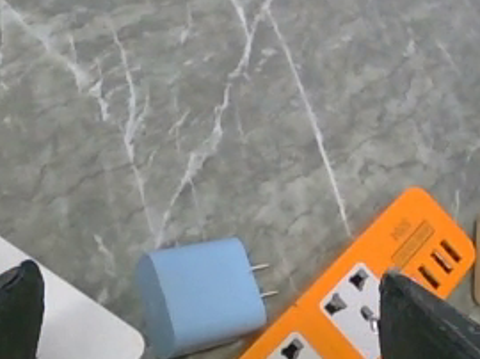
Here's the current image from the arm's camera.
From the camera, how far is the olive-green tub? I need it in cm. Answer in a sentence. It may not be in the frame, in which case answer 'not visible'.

not visible

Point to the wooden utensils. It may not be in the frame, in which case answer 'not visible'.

not visible

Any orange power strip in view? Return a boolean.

true

